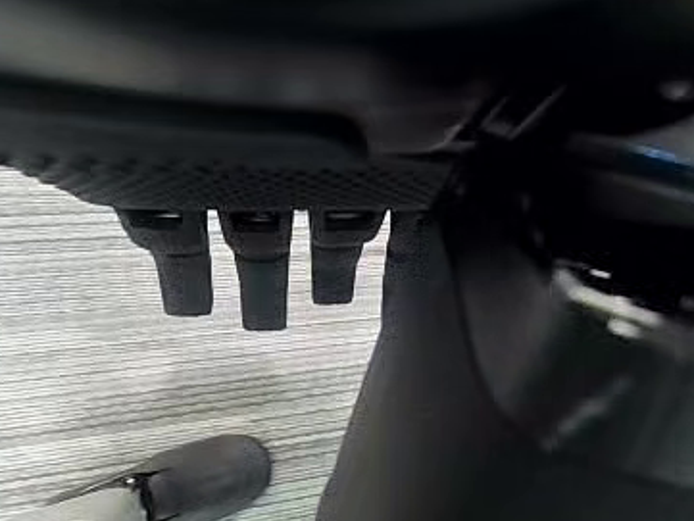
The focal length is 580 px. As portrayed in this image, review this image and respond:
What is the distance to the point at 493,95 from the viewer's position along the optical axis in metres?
0.062

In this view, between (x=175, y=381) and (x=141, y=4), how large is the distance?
0.499m

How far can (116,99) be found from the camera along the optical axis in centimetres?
6.0

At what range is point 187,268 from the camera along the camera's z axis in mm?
145

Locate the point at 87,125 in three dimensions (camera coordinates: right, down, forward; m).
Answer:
(-0.028, -0.014, 0.063)

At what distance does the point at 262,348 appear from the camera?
1.759 feet

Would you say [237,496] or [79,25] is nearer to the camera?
[79,25]

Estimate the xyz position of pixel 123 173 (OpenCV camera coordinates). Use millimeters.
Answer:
(-30, -11, 78)

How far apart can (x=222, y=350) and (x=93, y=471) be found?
0.473ft

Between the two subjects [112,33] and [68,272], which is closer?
[112,33]

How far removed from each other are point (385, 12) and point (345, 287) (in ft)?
0.376

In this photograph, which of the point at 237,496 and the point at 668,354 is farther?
the point at 237,496

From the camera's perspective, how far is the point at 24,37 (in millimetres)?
53

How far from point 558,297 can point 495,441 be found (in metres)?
0.017

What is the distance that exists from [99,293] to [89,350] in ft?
0.168

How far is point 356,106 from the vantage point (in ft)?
0.203

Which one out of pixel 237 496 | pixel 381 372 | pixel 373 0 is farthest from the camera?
pixel 237 496

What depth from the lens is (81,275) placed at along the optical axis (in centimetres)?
51.7

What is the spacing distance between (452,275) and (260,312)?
12.5 centimetres

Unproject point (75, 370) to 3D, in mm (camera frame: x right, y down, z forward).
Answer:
(-235, 95, 501)

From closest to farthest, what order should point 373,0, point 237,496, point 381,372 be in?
1. point 373,0
2. point 381,372
3. point 237,496

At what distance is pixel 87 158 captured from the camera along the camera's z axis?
0.237 ft

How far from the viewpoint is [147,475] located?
452 mm
